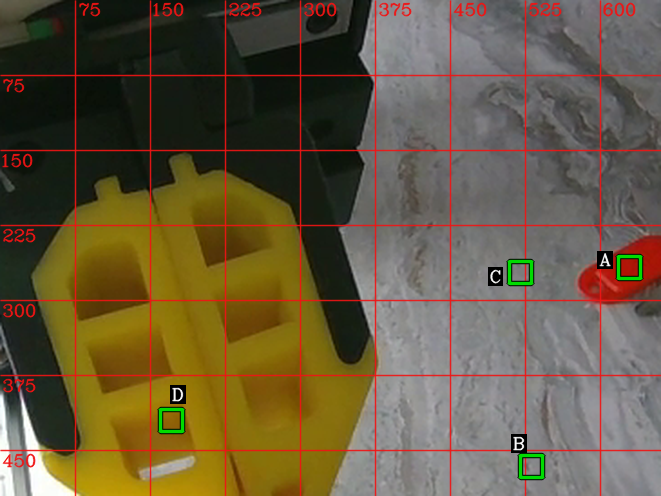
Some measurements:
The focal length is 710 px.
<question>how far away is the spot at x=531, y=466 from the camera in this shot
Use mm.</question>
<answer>281mm.</answer>
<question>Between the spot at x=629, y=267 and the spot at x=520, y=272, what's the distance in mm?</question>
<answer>46mm.</answer>
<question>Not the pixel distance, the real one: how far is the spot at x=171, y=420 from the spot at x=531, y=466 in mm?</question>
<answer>216mm.</answer>
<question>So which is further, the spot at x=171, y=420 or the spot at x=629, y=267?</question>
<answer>The spot at x=629, y=267.</answer>
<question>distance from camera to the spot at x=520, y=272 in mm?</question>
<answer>346mm.</answer>
